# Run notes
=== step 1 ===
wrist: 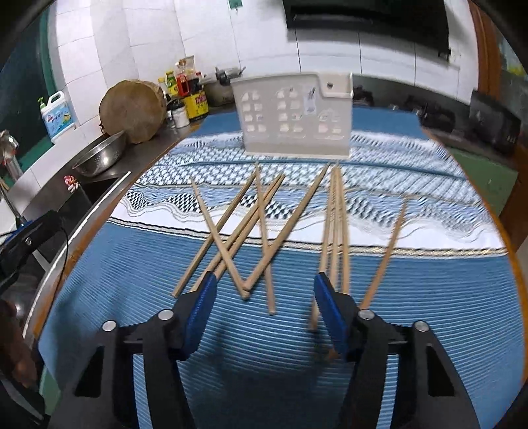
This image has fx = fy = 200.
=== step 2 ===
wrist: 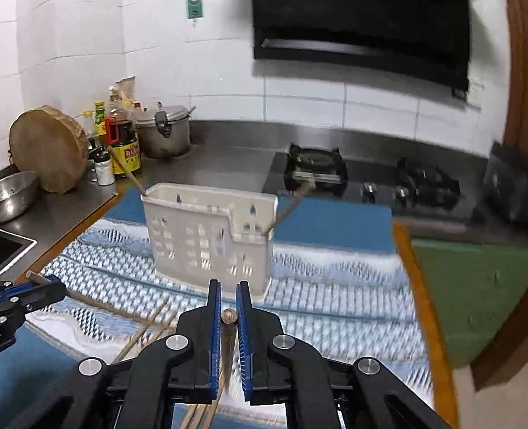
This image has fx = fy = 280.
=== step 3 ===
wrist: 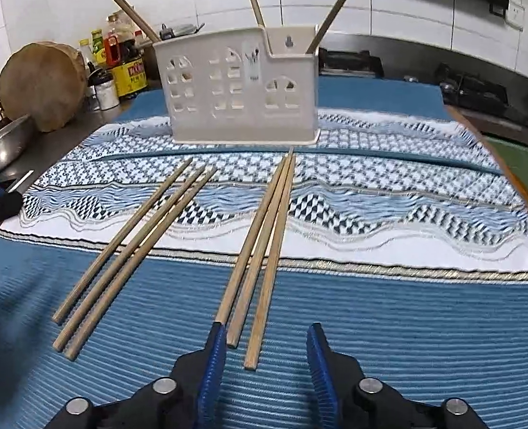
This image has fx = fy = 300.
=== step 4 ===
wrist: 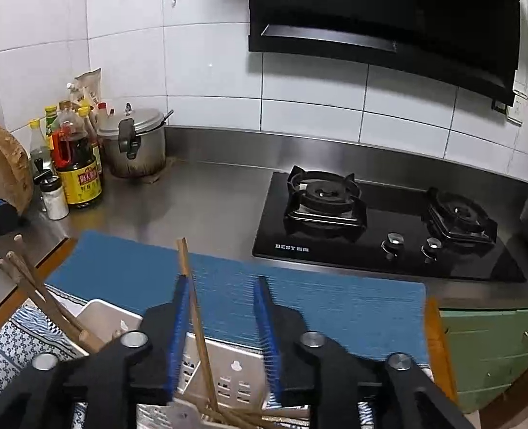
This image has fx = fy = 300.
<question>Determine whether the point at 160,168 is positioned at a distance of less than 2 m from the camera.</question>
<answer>yes</answer>
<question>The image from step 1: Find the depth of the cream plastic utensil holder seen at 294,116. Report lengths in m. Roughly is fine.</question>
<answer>about 0.28 m</answer>
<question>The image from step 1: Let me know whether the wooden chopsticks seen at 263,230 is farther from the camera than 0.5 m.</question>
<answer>no</answer>
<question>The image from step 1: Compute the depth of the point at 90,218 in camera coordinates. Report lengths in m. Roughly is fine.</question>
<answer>about 0.36 m</answer>
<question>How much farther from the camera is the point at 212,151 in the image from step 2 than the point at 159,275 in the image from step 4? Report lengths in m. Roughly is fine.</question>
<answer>0.64 m</answer>
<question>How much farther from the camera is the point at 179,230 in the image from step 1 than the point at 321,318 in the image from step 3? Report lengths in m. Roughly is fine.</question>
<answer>0.08 m</answer>
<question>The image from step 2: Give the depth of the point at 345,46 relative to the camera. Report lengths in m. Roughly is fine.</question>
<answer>about 0.88 m</answer>
